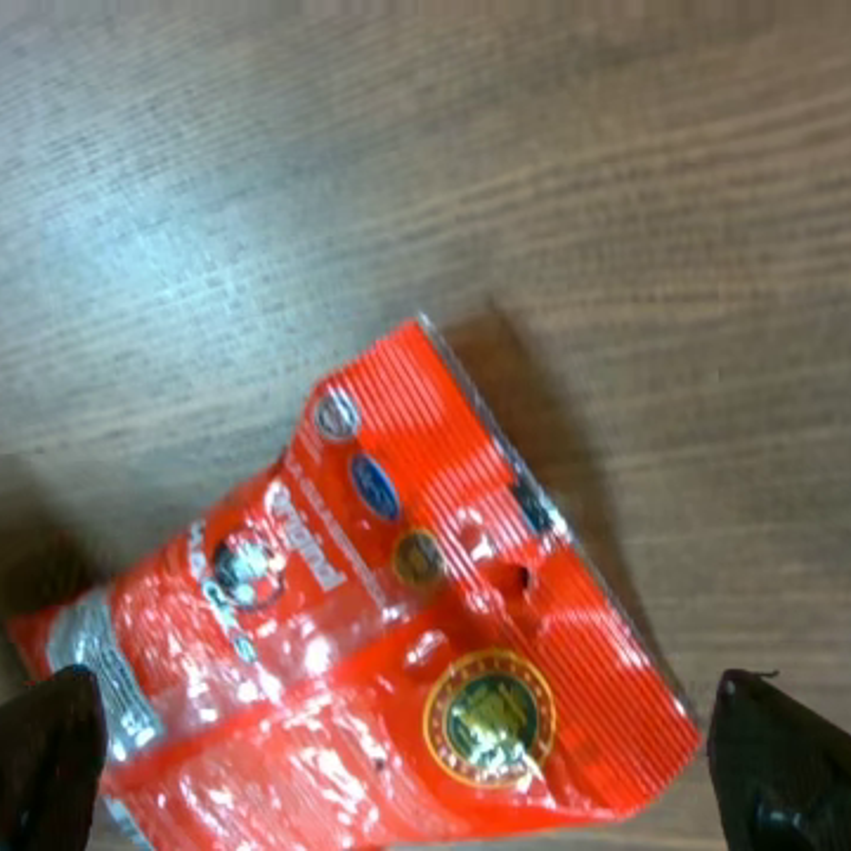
Question: The packet at pixel (362, 653), left or right of the fingertips, and how much? A rough figure will do. Use a full sentence.
Answer: The arm's lateral step to align the jaws with the packet at pixel (362, 653) is 1 cm left.

Question: How far is the packet at pixel (362, 653) in front of your fingers, counting only the direction they point? A rough figure will do. Use a full sentence.
Answer: The axial distance from the jaws to the packet at pixel (362, 653) is 6 cm.

